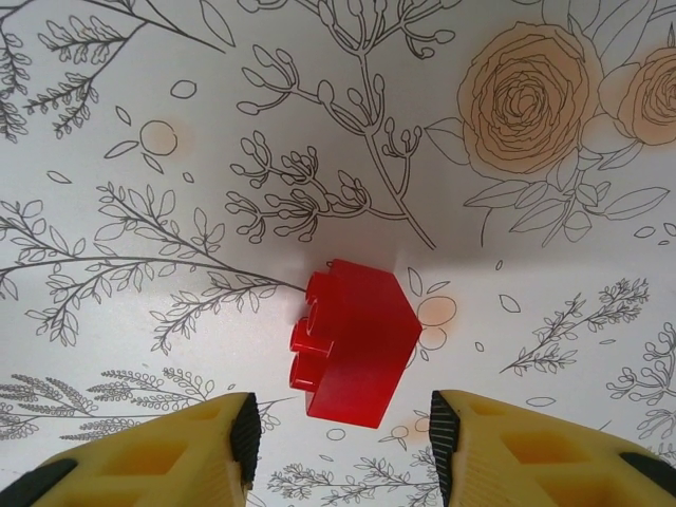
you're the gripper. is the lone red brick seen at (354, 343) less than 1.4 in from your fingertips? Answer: yes
